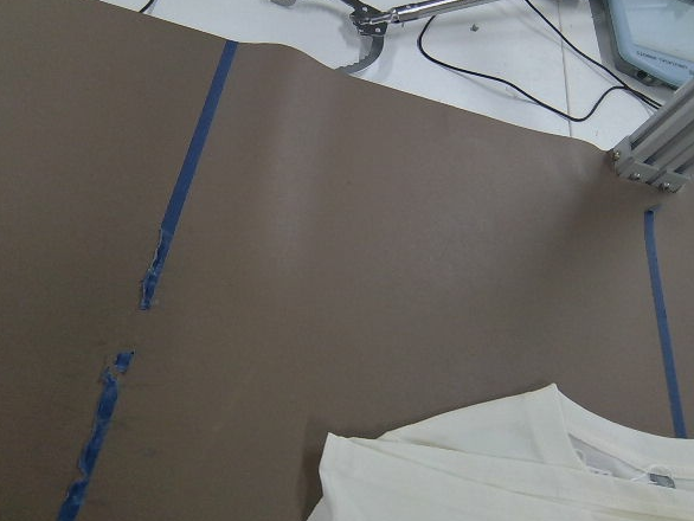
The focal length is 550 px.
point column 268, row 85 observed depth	18 inches
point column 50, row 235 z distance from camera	14 inches
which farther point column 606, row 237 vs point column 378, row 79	point column 378, row 79
